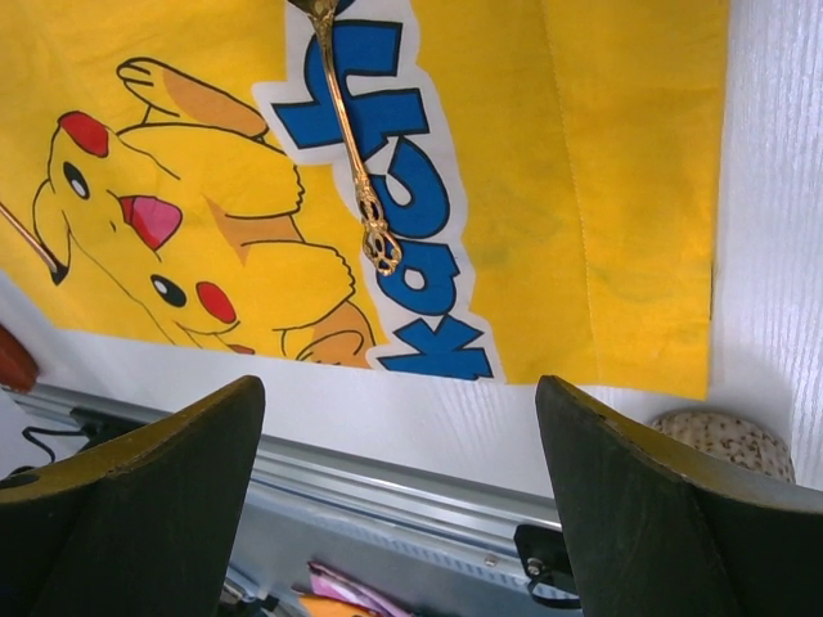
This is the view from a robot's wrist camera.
For the fabric at (x=538, y=138) to end up at the speckled cup, does it shift right or left?
A: left B: right
B
Relative to the speckled cup, is the fabric at (x=538, y=138) up or down in the image?
A: up B: down
A
